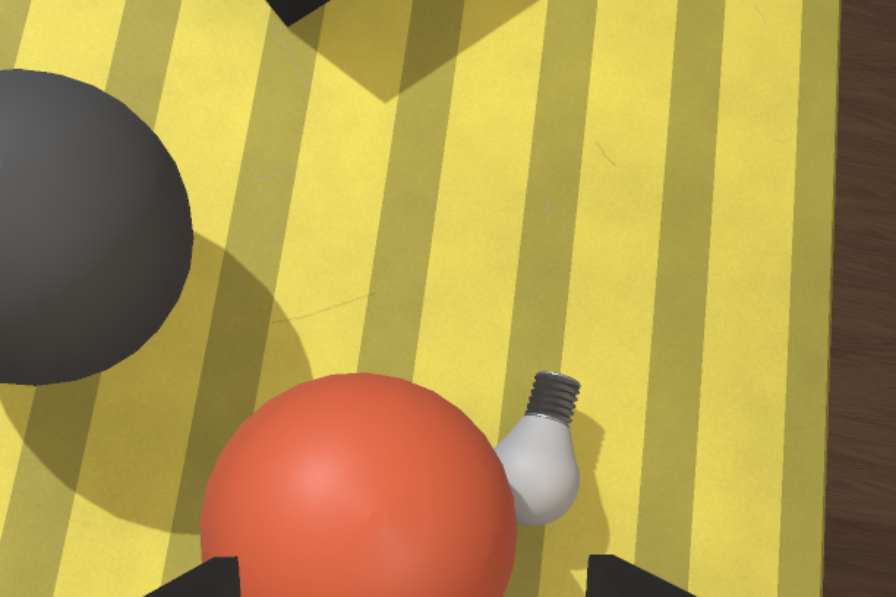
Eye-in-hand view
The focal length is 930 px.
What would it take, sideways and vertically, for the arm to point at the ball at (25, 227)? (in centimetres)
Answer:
Left: 7.0 cm; up: 4.3 cm
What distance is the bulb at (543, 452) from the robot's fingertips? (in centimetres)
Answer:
Approximately 9.3 cm
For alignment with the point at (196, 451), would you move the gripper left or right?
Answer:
Left
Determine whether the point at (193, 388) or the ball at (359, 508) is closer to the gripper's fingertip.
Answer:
The ball at (359, 508)
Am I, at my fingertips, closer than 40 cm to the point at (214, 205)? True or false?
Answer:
True
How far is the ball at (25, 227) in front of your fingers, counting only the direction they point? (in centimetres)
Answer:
Approximately 5.3 cm
